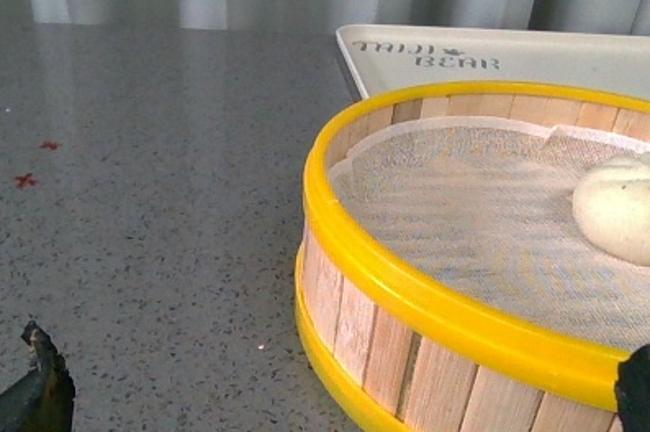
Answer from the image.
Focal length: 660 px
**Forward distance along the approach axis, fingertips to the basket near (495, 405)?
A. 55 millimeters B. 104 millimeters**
A

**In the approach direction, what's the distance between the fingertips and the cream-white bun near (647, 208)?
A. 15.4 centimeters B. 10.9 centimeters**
A

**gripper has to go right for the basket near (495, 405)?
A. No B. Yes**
B

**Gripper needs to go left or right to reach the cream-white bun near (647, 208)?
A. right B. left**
A

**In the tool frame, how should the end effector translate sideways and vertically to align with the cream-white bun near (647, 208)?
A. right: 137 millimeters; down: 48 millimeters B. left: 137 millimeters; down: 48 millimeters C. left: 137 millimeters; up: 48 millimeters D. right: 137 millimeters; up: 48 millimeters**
A

